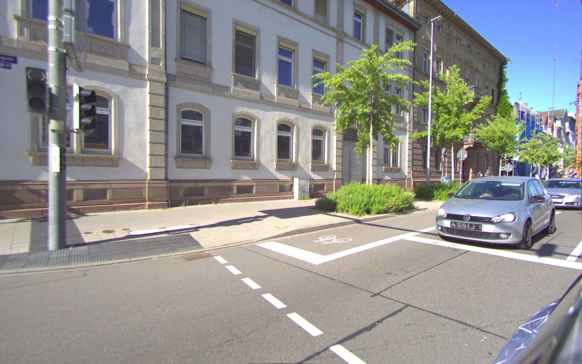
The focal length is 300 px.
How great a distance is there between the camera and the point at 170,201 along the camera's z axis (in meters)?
11.3

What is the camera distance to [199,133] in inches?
488

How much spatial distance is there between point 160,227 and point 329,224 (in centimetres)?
463

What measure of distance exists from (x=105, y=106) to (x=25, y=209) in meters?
3.76

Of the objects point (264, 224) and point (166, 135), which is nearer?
point (264, 224)

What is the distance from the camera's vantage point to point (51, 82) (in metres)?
5.82

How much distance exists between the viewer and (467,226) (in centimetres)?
640

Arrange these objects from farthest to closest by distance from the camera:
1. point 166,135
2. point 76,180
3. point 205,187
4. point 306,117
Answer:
point 306,117 → point 205,187 → point 166,135 → point 76,180

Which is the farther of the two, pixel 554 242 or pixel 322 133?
pixel 322 133

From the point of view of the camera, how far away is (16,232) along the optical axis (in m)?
6.89

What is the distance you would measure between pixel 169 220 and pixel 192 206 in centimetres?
275

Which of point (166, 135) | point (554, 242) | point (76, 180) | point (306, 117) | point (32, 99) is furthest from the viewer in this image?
point (306, 117)

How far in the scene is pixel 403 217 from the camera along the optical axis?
10503 mm

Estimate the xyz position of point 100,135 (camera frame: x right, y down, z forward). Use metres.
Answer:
(-6.21, -1.38, 10.02)

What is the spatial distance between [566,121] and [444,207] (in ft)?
269

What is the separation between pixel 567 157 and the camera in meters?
44.3

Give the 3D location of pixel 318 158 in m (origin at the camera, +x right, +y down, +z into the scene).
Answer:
(1.78, -1.06, 16.82)

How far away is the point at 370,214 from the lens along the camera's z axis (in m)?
11.0

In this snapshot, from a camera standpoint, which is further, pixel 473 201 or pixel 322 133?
pixel 322 133

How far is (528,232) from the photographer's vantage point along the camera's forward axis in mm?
6102

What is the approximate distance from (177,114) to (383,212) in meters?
8.62

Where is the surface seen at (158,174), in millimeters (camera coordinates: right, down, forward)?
(-4681, -128, 10926)

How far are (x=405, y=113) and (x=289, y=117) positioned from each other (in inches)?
457
